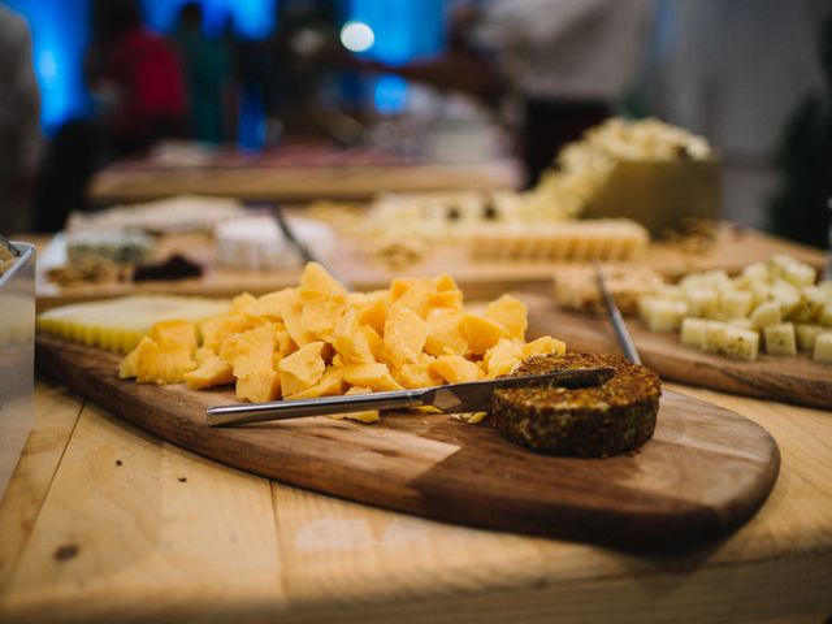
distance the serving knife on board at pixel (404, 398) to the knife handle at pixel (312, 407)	5 centimetres
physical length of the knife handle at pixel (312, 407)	11 centimetres
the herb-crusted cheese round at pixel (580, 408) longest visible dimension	8 centimetres
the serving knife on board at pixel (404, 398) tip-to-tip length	20 centimetres
